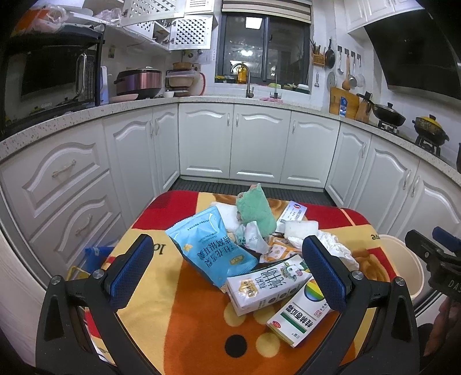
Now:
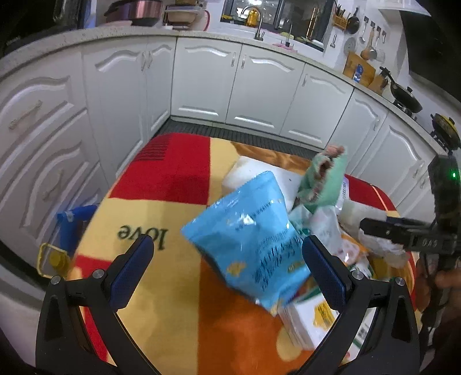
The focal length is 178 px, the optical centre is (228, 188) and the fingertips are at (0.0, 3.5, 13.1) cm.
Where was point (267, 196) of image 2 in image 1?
[209, 216]
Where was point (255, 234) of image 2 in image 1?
[198, 232]
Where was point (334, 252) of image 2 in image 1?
[261, 251]
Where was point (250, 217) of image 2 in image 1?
[196, 225]
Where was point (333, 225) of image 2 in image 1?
[256, 233]
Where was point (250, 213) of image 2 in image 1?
[197, 223]
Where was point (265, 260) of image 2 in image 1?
[207, 249]
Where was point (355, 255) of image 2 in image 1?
[282, 253]
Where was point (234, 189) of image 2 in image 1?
[195, 215]
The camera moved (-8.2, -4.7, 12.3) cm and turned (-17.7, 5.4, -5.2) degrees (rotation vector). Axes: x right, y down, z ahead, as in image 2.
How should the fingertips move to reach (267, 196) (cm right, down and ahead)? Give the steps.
Same point in image 1: (209, 216)
Lens distortion: small
With the camera's turn undone = (209, 216) rotated by (17.7, -5.4, 5.2) degrees = (192, 158)
Parallax in x = 192 - 267 = -75 px
Pixels from centre = 192 - 228 = -36 px
Depth = (focal length · move right - pixels from centre · move ahead) / parallax = (178 · (-8.2) - (-36) · 12.3) / (-75) = (-1459.6 - (-442.8)) / (-75) = -1016.8 / (-75) = 13.6 cm
Right of the camera = (x - centre x) · depth / focal length = (267 - 228) · 13.6 / 178 = 3.0 cm
Down from the camera = (y - centre y) · depth / focal length = (196 - 188) · 13.6 / 178 = 0.6 cm
Offset = (right, down, depth) - fingertips = (3.0, 0.6, 13.6) - (0.0, 3.5, 13.1) = (3.0, -2.9, 0.5) cm
Would closing now pinch that exact spot? no
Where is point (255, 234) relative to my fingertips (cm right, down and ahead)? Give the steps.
Same point in image 1: (198, 232)
Lens distortion: small
With the camera's turn undone = (198, 232) rotated by (17.7, -5.4, 5.2) degrees = (180, 173)
Parallax in x = 180 - 255 = -75 px
Pixels from centre = 180 - 228 = -48 px
Depth = (focal length · move right - pixels from centre · move ahead) / parallax = (178 · (-8.2) - (-48) · 12.3) / (-75) = (-1459.6 - (-590.4)) / (-75) = -869.2 / (-75) = 11.6 cm
Right of the camera = (x - centre x) · depth / focal length = (255 - 228) · 11.6 / 178 = 1.8 cm
Down from the camera = (y - centre y) · depth / focal length = (234 - 188) · 11.6 / 178 = 3.0 cm
Offset = (right, down, depth) - fingertips = (1.8, 3.0, 11.6) - (0.0, 3.5, 13.1) = (1.8, -0.5, -1.5) cm
Would closing now pinch that exact spot? yes
